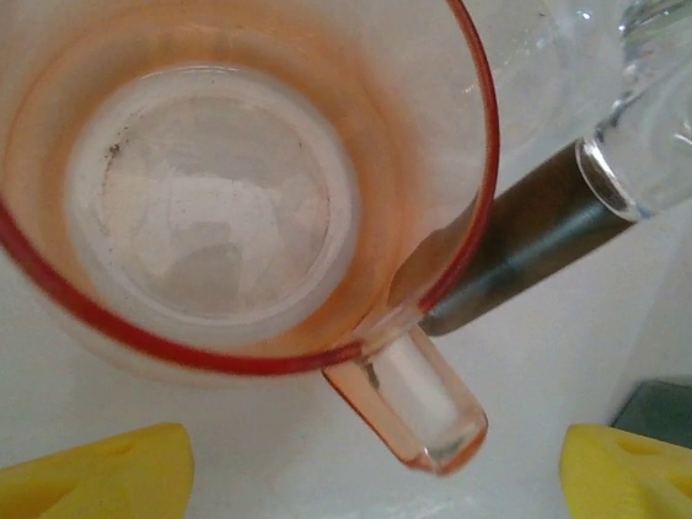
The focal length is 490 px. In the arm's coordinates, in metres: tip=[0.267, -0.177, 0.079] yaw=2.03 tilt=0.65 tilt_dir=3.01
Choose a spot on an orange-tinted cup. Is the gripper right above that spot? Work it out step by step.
Orange-tinted cup: at (209, 159)
Where the gripper would land: (298, 394)
Gap right in the image ≈ -0.028 m
Gap up in the image ≈ 0.072 m
Image right, in the arm's axes = (cos(yaw), sin(yaw)) = (cos(2.03), sin(2.03)) = (-0.443, 0.896)
Image up, in the arm's axes = (-sin(yaw), cos(yaw)) = (-0.896, -0.443)
Move = gap right × image right + gap up × image up = -0.028 × (-0.443, 0.896) + 0.072 × (-0.896, -0.443) = (-0.052, -0.057) m
Target = tip + move = (0.267, -0.177) + (-0.052, -0.057) = (0.215, -0.234) m
Length of the move = √((-0.052)² + (-0.057)²) = 0.077 m
Lined up (within 0.02 m)? 0.077 ≥ 0.02, so no
